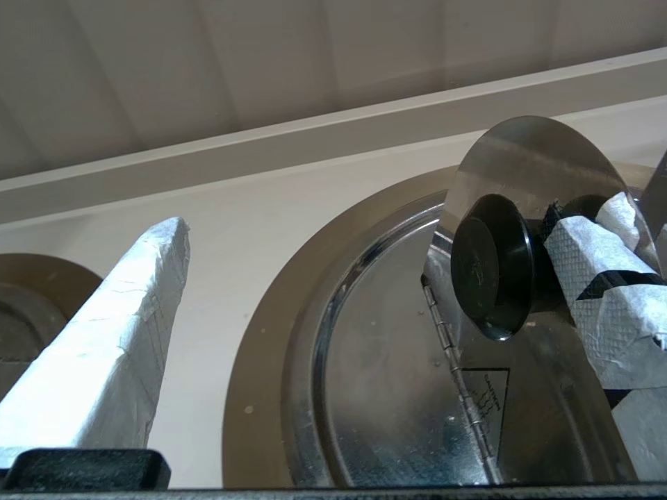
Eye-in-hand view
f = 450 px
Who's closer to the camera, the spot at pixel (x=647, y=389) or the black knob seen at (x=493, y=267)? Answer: The spot at pixel (x=647, y=389) is the nearer one.
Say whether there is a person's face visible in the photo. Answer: No, there is no person's face visible in the photo.
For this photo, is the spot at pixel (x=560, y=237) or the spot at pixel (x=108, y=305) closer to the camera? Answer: The spot at pixel (x=108, y=305).
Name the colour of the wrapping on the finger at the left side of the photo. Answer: The wrapping on the left finger is white.
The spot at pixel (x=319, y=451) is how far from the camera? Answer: Roughly 162 millimetres from the viewpoint.
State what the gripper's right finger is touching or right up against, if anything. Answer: The right finger is up against the round black knob on the hinged metal lid.
